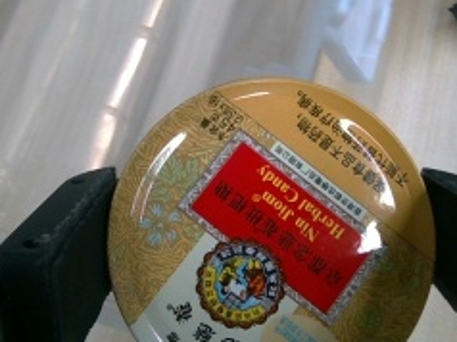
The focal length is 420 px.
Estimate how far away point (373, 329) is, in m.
0.084
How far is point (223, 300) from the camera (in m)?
0.082
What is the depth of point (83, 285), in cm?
7.6
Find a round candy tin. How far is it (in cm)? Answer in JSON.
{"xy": [271, 221], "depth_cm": 8.3}
